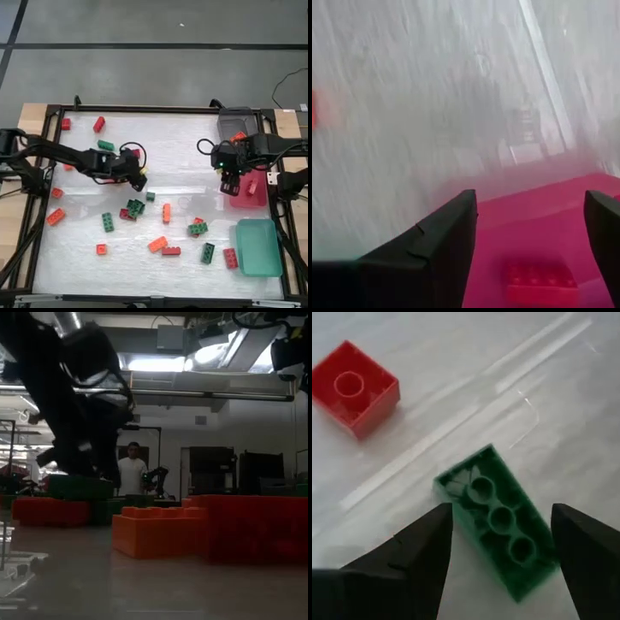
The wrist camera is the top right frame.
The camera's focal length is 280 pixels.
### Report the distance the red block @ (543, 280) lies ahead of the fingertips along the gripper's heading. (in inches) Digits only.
3.9

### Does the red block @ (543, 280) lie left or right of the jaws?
right

